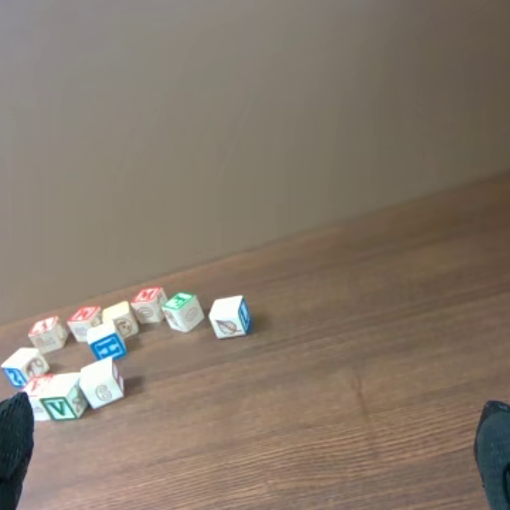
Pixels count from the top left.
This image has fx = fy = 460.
The blue-lettered cube located at (228, 313) measures 1.5 inches across.
For the pale cream cube located at (99, 377) versus the blue-faced cube located at (104, 337), the deeper object is the blue-faced cube.
The true width of the pale cream cube located at (99, 377) is 1.4 inches.
The depth of the blue-lettered cube located at (228, 313) is 17.7 inches.
